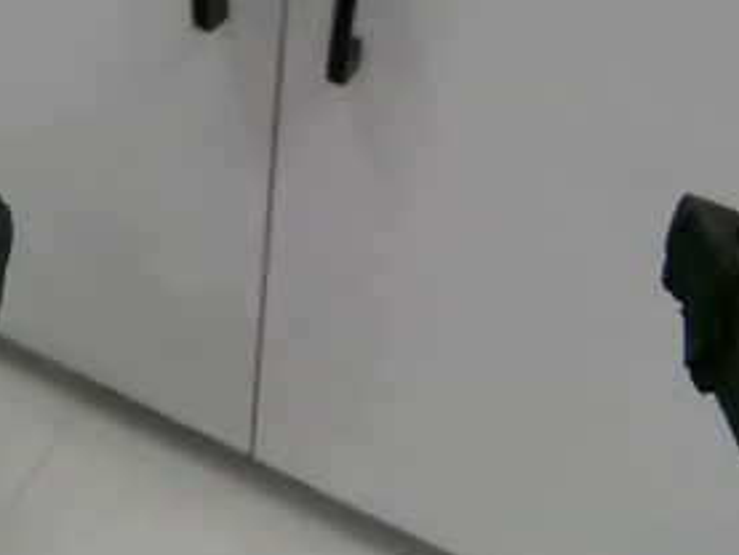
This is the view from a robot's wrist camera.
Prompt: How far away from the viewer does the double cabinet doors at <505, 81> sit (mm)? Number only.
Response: 434

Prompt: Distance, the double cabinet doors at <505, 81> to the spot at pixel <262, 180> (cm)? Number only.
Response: 18

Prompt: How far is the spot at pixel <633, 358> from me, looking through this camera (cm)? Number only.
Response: 53

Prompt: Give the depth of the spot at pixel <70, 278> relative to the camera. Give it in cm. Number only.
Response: 73

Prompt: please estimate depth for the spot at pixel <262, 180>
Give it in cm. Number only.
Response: 55

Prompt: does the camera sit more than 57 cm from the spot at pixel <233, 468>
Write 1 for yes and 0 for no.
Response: 1

